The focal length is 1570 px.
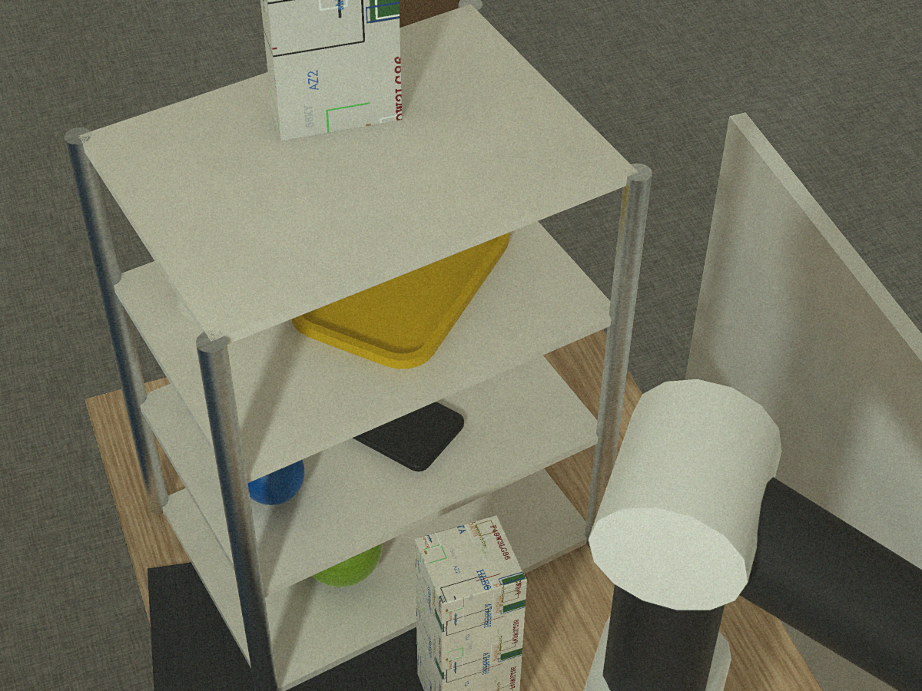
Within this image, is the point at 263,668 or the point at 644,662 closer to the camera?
the point at 644,662

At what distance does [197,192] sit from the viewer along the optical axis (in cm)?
117.5

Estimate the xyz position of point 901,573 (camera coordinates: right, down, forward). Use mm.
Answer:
(300, 155, 1071)

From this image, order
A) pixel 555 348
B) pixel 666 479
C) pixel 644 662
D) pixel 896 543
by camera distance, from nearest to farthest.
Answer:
pixel 666 479 → pixel 644 662 → pixel 555 348 → pixel 896 543

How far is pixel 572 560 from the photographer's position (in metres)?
1.53

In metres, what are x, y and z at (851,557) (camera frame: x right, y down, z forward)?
(0.262, 0.142, 1.055)

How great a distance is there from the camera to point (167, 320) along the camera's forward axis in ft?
4.26

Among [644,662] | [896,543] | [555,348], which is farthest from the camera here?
[896,543]

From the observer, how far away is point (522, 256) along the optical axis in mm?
1353

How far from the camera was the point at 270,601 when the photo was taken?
147.8cm

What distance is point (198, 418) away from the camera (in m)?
1.23

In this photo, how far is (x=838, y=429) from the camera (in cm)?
168.5

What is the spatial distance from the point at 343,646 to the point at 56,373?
1.32 meters

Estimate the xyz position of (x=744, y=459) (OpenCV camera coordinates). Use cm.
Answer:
(18.7, 7.5, 103.3)

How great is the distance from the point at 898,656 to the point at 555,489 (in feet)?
1.80

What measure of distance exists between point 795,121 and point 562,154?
6.493ft

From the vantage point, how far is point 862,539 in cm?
107.3

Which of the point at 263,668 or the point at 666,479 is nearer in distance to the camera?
the point at 666,479

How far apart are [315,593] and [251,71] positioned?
1.89m

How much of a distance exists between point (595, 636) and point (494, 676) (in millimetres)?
156

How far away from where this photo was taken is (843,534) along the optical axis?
1.06 m

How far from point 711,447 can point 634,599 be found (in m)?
0.15
